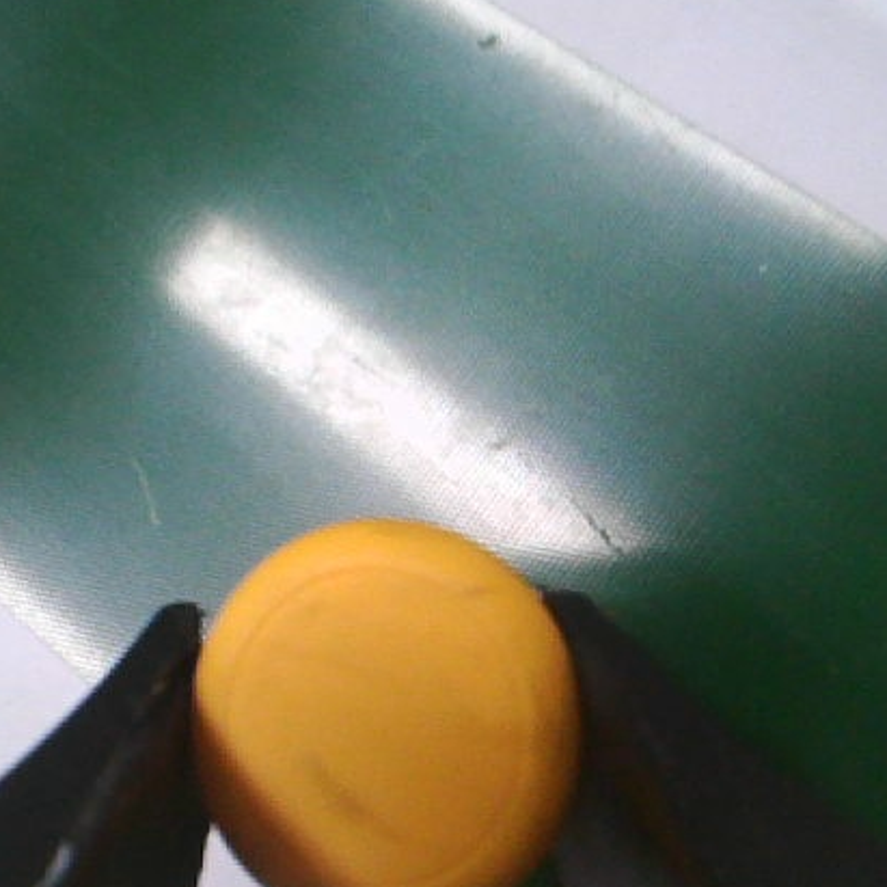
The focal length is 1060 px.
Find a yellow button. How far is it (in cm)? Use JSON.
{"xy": [389, 711], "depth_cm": 9.1}
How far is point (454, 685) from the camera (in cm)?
9.1
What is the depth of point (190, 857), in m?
0.10
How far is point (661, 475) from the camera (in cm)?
18.4
